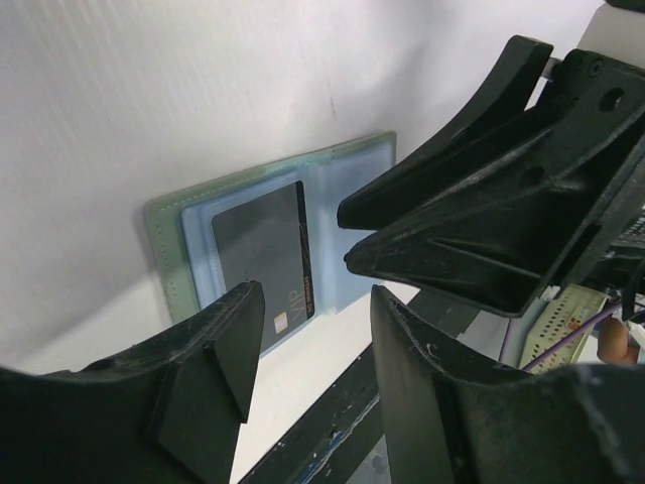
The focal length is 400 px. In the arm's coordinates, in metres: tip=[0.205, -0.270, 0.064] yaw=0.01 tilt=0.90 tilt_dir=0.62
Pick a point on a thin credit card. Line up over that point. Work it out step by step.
Thin credit card: pixel (260, 234)
Spot straight below the gripper: (238, 248)
Offset right in the image ≈ 0.013 m
Offset up in the image ≈ 0.004 m
Image right, in the arm's axes = (cos(yaw), sin(yaw)) = (cos(0.01), sin(0.01)) = (1.000, 0.010)
Image up, in the arm's axes = (-sin(yaw), cos(yaw)) = (-0.010, 1.000)
Move = offset right × image right + offset up × image up = 0.013 × (1.000, 0.010) + 0.004 × (-0.010, 1.000) = (0.013, 0.004) m
Goal = tip + move = (0.205, -0.270) + (0.013, 0.004) = (0.218, -0.266) m
Distance to move = √(0.013² + 0.004²) = 0.014 m
Lined up before the move (within 0.02 m)? 0.014 < 0.02, so yes
